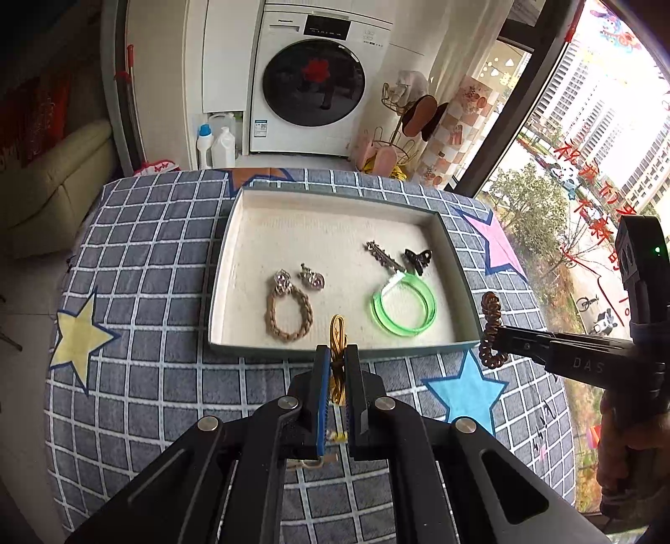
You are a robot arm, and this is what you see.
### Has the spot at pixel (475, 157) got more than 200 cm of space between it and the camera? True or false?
false

